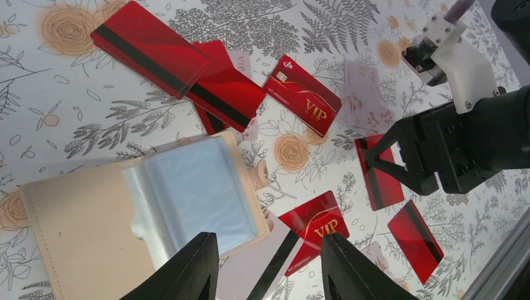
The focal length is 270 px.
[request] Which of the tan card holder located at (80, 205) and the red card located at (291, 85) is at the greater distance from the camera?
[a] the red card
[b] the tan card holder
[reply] [a]
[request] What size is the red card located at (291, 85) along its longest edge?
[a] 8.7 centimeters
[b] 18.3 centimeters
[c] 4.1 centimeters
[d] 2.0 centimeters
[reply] [a]
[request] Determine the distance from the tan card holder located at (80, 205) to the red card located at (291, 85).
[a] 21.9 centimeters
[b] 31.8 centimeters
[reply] [a]
